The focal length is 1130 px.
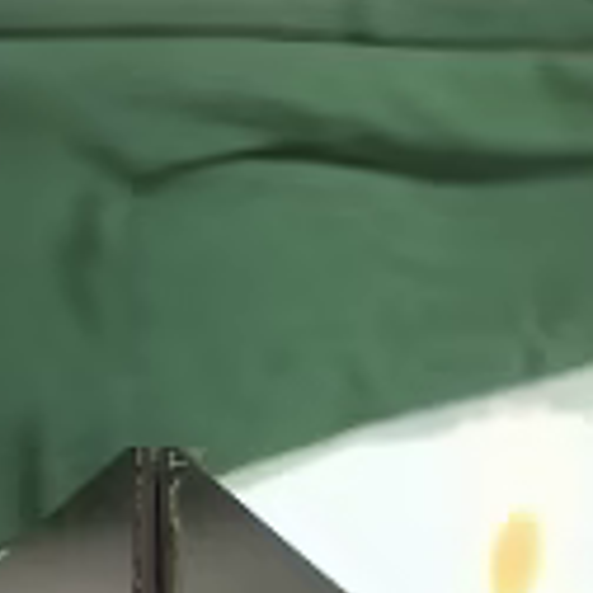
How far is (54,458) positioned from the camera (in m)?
0.295

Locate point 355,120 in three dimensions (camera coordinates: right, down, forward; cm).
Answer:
(1.8, -5.6, 36.5)

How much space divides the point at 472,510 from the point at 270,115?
0.169 metres

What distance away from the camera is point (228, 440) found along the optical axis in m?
0.336

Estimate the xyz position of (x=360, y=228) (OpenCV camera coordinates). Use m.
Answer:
(0.020, -0.022, 0.373)

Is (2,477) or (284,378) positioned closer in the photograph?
(2,477)

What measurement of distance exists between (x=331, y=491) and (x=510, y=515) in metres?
0.094

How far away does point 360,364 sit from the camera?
1.230ft

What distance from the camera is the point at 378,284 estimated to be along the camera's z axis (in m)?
0.380

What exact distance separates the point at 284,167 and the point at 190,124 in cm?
3.9

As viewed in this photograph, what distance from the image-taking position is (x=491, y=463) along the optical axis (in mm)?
427

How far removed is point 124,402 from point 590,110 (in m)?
0.239

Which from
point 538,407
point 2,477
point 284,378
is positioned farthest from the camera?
point 538,407

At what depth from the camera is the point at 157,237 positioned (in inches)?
12.52

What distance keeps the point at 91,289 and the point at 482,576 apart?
20.3cm

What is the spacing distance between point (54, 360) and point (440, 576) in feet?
0.596

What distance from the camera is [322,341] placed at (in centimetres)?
36.3

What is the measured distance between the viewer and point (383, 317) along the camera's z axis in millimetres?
382

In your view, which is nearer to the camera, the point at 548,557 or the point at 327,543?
the point at 327,543

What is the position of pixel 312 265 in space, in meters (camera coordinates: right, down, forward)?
(0.005, -0.010, 0.359)

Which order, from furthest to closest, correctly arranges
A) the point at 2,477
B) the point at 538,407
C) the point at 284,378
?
the point at 538,407, the point at 284,378, the point at 2,477

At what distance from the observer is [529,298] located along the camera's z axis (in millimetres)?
434

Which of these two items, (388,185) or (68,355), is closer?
(68,355)
